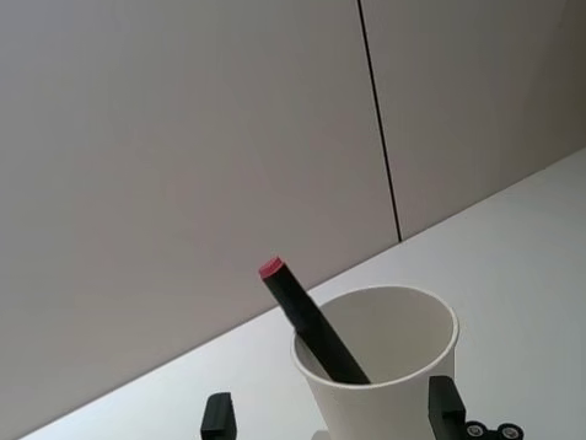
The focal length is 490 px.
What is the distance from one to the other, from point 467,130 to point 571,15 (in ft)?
0.710

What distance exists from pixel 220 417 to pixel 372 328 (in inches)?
5.65

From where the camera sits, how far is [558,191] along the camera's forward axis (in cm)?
59.4

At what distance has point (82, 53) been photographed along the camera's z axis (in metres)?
0.374

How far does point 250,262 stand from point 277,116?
5.70 inches

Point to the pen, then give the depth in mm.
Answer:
[312, 326], 251 mm

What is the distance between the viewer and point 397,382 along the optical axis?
0.207 meters

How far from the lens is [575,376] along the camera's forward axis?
322mm

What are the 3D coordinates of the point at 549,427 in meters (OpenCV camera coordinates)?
(0.161, 0.130, 0.290)

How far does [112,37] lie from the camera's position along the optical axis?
1.251ft

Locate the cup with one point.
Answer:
(397,377)

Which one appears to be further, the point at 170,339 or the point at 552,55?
the point at 552,55

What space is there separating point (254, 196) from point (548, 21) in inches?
17.22

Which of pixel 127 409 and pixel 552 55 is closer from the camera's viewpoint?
pixel 127 409

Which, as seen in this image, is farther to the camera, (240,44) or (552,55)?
(552,55)

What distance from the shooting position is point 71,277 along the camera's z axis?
409 mm

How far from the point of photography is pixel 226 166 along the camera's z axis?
0.451m

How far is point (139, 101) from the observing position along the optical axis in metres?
0.401

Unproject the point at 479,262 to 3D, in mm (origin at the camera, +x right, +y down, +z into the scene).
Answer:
(191, 43, 485)
